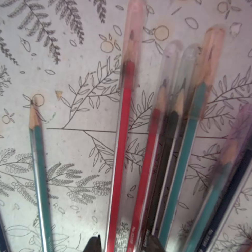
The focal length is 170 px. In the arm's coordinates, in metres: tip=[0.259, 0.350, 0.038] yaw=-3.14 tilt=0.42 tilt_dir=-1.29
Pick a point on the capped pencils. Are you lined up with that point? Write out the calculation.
Capped pencils: at (187, 148)
Spot straight below the gripper: (127, 229)
Offset right in the image: about 0.036 m
Offset up in the image: about 0.051 m
Image right, in the arm's axes = (cos(yaw), sin(yaw)) = (cos(-3.14), sin(-3.14)) = (-1.000, -0.002)
Image up, in the arm's axes = (-sin(yaw), cos(yaw)) = (0.002, -1.000)
Move = offset right * image right + offset up * image up = 0.036 * (-1.000, -0.002) + 0.051 * (0.002, -1.000) = (-0.036, -0.051) m
Target = tip + move = (0.259, 0.350) + (-0.036, -0.051) = (0.223, 0.299) m
Length of the move = sqrt((-0.036)^2 + (-0.051)^2) = 0.062 m
Lined up (within 0.02 m)? 0.062 >= 0.02, so no
